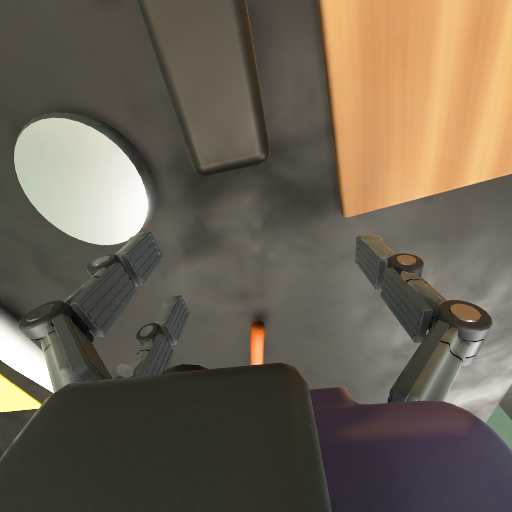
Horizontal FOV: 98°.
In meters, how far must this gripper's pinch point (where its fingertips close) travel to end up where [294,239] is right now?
0.062

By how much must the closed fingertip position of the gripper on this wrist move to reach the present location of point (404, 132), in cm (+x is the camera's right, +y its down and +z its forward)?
(9.7, -8.9, -0.5)

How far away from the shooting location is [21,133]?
0.489 feet

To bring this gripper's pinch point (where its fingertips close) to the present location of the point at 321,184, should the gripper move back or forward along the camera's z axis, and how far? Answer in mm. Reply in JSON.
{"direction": "forward", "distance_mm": 23}

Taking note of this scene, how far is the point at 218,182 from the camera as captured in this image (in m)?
0.177

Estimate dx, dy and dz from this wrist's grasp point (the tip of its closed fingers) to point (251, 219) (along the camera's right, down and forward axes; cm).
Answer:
(-0.7, -3.7, 3.9)

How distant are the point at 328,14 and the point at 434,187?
0.436 feet

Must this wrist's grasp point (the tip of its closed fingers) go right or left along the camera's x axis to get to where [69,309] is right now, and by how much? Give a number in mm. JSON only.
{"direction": "left", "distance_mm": 78}

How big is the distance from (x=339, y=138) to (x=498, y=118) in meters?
0.101

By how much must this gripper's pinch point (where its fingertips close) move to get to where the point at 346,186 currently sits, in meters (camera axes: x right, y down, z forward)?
(0.066, -0.058, 0.014)

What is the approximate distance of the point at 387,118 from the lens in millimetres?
145

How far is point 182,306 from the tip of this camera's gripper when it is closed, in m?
0.068

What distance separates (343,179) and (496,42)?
0.339ft

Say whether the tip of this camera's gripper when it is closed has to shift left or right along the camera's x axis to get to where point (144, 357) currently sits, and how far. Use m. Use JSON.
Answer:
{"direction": "left", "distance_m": 0.066}

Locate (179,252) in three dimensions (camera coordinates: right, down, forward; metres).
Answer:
(-0.073, -0.003, 0.212)

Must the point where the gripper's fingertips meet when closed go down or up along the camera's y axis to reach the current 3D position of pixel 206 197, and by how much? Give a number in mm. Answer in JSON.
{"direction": "up", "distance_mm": 54}

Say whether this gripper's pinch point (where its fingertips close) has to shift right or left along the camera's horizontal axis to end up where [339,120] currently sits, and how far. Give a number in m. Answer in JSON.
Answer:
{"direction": "right", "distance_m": 0.052}

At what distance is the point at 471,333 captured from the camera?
2.98 inches

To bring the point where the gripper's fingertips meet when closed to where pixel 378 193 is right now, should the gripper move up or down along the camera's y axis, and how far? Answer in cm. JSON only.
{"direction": "up", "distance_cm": 5.4}

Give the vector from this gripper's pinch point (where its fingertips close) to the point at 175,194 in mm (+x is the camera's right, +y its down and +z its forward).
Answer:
(-69, -56, 29)
